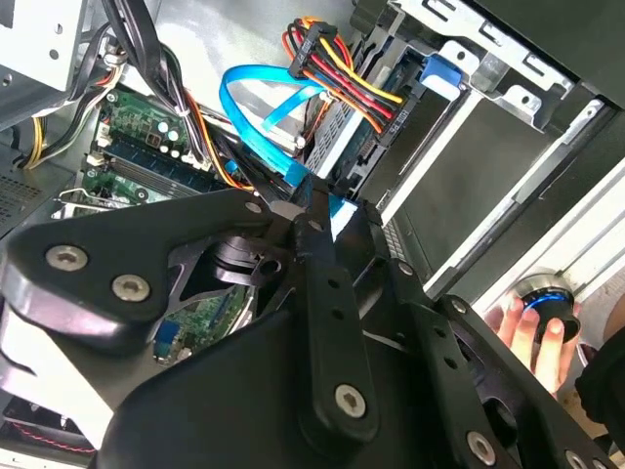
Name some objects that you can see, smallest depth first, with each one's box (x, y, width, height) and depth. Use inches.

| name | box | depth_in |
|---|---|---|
| green motherboard | [102, 90, 87, 68] | 12.0 |
| green motherboard | [82, 167, 87, 37] | 13.2 |
| green motherboard | [154, 286, 93, 80] | 17.0 |

